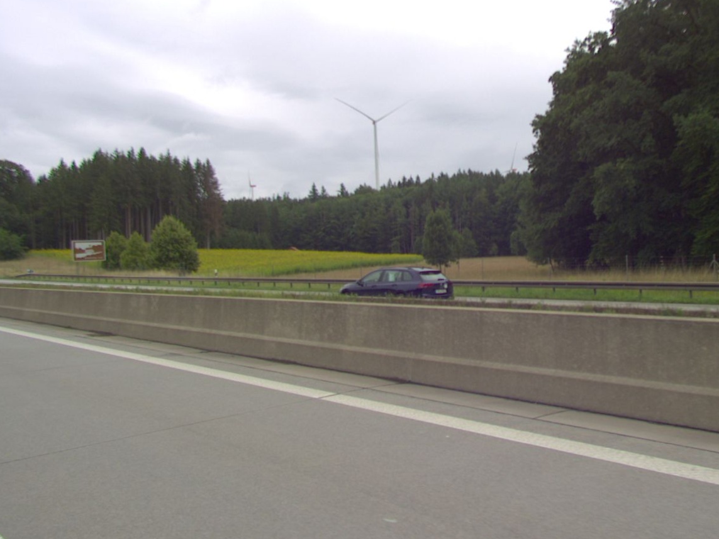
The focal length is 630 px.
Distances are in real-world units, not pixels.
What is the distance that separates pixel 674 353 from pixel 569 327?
1.17m

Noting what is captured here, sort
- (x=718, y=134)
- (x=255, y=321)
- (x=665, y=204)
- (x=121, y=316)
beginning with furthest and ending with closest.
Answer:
(x=665, y=204) > (x=718, y=134) > (x=121, y=316) > (x=255, y=321)

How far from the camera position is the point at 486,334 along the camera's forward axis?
7320mm

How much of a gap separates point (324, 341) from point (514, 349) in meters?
3.51

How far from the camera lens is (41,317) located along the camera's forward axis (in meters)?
19.9

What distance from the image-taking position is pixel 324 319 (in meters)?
9.69

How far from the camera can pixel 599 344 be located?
6.19 metres

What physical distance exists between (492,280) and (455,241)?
58.0 metres

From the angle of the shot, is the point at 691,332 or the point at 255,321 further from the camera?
the point at 255,321

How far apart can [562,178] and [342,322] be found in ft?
193

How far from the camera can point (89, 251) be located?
81.2 m

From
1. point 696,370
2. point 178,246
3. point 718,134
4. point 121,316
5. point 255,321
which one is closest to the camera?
point 696,370

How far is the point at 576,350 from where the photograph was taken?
21.1ft

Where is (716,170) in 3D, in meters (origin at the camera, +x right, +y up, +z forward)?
(23.38, 6.33, 38.31)

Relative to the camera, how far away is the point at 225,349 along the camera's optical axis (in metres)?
11.8

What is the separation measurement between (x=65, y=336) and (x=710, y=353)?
47.7 feet

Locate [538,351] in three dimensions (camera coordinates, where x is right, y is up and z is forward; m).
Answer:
(1.98, -0.88, 6.73)

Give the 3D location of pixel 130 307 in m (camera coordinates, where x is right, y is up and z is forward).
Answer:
(-5.14, -0.85, 15.22)

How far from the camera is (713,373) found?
532 cm

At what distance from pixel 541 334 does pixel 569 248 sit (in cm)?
6591

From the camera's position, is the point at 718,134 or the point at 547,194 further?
the point at 547,194

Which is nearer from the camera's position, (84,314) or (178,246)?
(84,314)

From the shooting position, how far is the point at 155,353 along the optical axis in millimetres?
12331
